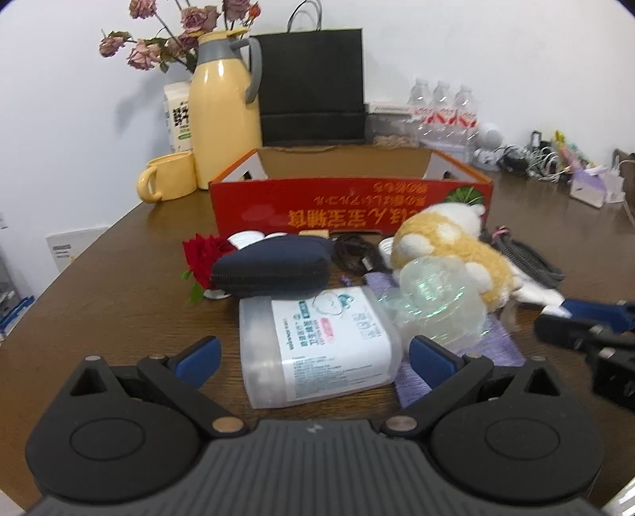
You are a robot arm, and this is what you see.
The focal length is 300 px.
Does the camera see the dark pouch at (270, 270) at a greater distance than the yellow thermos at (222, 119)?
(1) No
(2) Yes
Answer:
(1) No
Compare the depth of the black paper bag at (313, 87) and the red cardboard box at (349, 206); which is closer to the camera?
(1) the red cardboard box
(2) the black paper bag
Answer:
(1) the red cardboard box
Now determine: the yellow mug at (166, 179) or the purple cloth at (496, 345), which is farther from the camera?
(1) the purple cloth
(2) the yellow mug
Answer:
(2) the yellow mug
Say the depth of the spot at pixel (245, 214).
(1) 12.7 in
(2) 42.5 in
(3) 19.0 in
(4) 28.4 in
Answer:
(1) 12.7 in
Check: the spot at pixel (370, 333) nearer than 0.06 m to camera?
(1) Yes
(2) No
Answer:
(2) No
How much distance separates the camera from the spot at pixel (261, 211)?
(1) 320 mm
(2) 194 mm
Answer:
(1) 320 mm
